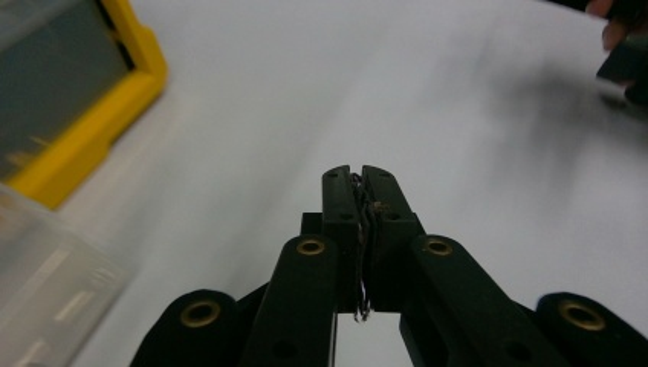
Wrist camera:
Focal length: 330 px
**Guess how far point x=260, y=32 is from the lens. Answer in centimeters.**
In camera coordinates, point x=260, y=32 has a depth of 30.7 cm.

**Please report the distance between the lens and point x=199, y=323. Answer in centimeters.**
The depth of point x=199, y=323 is 5.6 cm.

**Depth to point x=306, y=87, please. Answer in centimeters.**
Point x=306, y=87 is at a depth of 27.5 cm.

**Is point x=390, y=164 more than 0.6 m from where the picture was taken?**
Nope

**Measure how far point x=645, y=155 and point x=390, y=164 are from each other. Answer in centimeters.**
The actual distance between point x=645, y=155 and point x=390, y=164 is close to 20.5 cm.

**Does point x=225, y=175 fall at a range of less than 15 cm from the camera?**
Nope

